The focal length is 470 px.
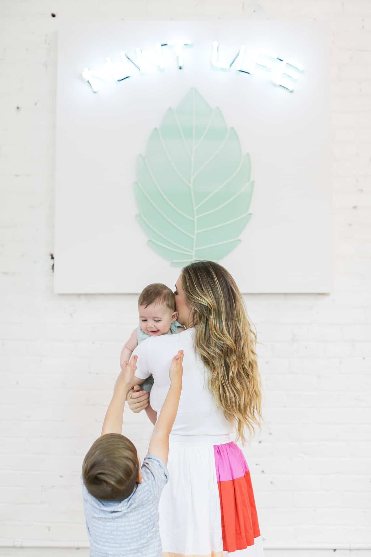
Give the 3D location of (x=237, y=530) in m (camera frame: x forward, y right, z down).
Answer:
(1.45, 0.16, 0.77)

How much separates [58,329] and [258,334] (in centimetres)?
101

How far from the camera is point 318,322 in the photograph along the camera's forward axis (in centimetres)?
238

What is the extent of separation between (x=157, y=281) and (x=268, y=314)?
1.90 feet

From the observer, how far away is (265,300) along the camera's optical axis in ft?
7.79

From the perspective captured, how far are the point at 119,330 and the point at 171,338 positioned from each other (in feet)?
3.20

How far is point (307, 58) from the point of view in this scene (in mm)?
2402

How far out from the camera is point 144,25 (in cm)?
240

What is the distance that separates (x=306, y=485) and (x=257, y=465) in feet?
0.83

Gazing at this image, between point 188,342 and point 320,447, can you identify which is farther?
point 320,447

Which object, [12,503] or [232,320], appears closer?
[232,320]

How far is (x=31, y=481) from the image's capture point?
2.35 meters

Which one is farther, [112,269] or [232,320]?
[112,269]

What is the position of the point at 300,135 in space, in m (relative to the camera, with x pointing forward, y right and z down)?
(2.38, 0.58, -0.72)

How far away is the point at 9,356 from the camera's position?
2.40 m

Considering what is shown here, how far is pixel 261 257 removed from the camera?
2.35 metres

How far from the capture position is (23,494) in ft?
7.71

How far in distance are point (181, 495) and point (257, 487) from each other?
1.05 metres

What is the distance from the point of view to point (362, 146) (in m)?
2.43

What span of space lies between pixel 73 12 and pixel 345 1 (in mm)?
1410

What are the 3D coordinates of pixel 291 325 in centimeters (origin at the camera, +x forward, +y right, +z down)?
(237, 53, 23)
